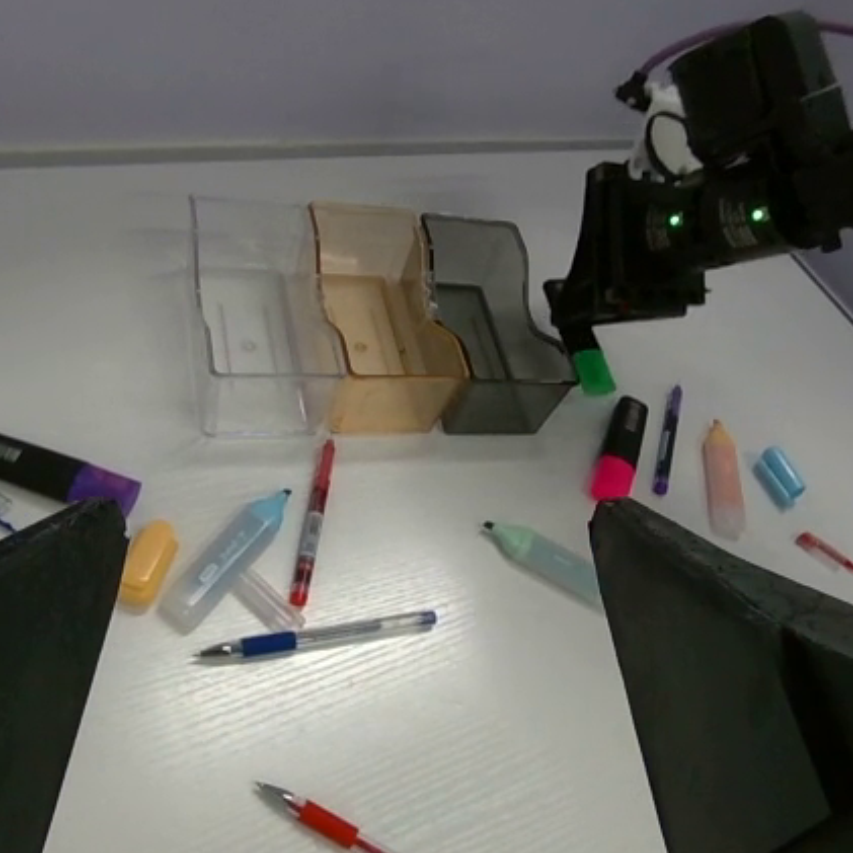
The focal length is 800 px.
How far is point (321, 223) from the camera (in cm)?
56.7
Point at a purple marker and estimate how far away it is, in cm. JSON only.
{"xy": [31, 467], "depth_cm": 43.2}
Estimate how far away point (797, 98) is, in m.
0.388
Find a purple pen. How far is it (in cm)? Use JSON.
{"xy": [675, 396], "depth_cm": 63.1}
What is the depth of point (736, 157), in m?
0.427
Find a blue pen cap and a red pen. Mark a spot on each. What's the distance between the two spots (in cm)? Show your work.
Blue pen cap: pixel (774, 471), depth: about 60.0 cm
Red pen: pixel (306, 556), depth: about 45.4 cm
Gap in the image plane: about 34.3 cm
Depth gap = 60.0 - 45.4 = 14.6 cm
Straight-line distance = sqrt(gap in the image plane^2 + depth gap^2) = sqrt(34.3^2 + 14.6^2) = 37.3 cm
